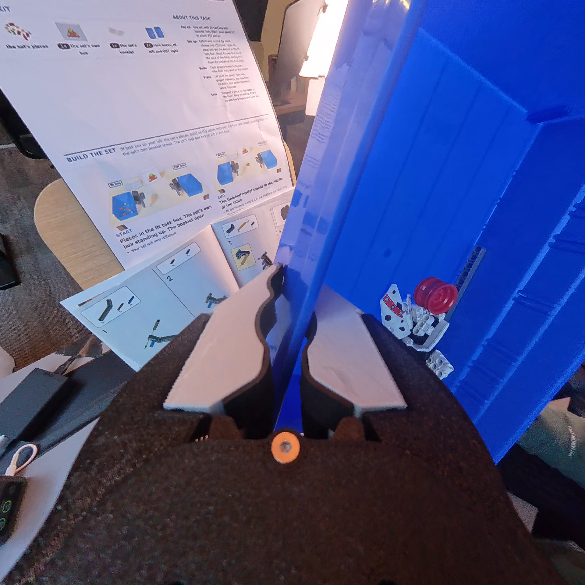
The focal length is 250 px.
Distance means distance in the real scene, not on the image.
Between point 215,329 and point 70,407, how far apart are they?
1.741ft

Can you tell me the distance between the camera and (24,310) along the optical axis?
4.292 feet

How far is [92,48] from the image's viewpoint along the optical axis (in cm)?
24.1

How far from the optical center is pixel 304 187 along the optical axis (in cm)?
12.9

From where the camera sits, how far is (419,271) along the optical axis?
0.221m

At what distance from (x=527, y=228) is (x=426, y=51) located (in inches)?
5.98

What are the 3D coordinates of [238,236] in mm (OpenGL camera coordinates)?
(-78, 81, -356)

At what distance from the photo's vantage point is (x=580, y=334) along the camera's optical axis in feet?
0.558

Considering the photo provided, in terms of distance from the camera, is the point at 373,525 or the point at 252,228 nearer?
the point at 373,525

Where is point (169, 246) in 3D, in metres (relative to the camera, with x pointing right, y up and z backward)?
(-0.154, 0.058, -0.308)

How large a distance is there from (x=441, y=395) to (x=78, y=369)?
0.618m

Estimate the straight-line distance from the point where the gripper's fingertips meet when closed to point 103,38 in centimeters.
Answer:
31.9

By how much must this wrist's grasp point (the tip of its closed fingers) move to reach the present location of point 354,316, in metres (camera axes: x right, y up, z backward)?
(0.024, -0.024, 0.057)

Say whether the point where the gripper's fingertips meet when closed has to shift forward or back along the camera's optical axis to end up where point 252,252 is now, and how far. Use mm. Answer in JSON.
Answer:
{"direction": "forward", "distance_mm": 220}

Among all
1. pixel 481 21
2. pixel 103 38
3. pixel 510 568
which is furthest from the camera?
pixel 103 38

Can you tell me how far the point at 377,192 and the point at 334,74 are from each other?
8.1cm

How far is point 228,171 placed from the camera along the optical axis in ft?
1.111

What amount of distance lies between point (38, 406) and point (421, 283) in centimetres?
59.7

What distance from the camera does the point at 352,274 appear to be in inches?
7.93

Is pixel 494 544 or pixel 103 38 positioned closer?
pixel 494 544

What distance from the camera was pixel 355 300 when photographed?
0.213m

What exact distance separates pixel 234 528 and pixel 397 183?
0.670 feet

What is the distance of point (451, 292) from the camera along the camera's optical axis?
0.218 metres

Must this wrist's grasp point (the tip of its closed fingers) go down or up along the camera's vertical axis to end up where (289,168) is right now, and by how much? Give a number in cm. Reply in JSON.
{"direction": "up", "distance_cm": 19.0}

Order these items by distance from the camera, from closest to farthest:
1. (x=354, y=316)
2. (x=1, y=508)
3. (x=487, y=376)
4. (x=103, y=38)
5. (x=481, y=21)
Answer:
(x=354, y=316), (x=481, y=21), (x=487, y=376), (x=103, y=38), (x=1, y=508)

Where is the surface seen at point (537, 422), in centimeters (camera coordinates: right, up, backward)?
(37.9, -20.1, -38.0)
